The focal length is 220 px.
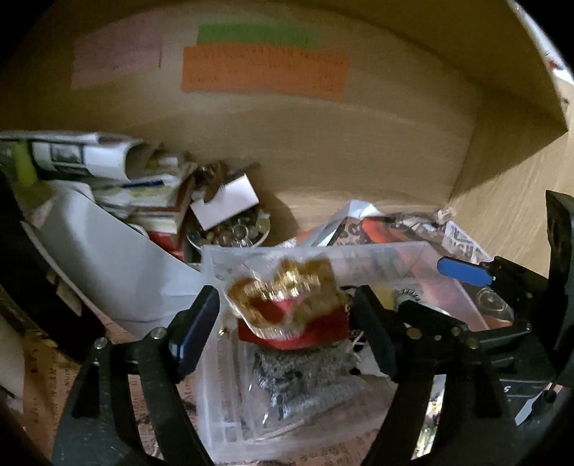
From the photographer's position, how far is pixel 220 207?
0.235 metres

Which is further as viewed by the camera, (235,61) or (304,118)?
(304,118)

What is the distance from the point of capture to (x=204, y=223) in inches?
9.30

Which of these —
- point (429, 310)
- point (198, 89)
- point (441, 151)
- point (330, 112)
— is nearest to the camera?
point (429, 310)

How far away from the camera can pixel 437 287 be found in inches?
8.41

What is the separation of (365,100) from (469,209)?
32.0 cm

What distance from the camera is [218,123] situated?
0.799 ft

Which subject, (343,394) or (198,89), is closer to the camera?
(343,394)

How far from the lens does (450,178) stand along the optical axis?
0.371m

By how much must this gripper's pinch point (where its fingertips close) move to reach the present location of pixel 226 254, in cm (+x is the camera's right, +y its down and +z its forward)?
(-5.2, -1.5, 5.2)

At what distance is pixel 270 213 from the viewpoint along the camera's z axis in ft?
1.127

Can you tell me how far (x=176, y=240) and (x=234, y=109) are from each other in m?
0.171

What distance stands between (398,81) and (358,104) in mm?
81

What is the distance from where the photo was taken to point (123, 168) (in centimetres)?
13.3

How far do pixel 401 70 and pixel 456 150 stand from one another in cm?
21.5

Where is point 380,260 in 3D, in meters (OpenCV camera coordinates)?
(0.114, 0.035, 0.250)

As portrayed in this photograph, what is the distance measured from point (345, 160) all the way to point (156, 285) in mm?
299

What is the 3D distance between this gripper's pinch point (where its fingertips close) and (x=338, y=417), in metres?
0.129

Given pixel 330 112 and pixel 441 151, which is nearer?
pixel 330 112

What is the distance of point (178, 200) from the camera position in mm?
204

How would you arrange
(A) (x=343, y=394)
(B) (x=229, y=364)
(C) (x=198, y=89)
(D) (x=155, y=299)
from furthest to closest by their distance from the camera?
(C) (x=198, y=89) > (D) (x=155, y=299) > (B) (x=229, y=364) > (A) (x=343, y=394)

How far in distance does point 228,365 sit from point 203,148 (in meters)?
0.253

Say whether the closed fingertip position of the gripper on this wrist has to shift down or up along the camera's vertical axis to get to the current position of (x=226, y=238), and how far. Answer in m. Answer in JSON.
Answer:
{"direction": "up", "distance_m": 0.027}

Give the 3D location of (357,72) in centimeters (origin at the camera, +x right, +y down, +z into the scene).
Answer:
(9.5, -21.3, 22.7)

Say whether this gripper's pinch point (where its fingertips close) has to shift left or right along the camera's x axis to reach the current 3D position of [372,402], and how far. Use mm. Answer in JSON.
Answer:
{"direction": "right", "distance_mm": 77}

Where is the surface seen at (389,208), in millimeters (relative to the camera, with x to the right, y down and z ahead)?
(196, -44, 391)

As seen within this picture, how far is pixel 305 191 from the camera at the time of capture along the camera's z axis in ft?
1.098
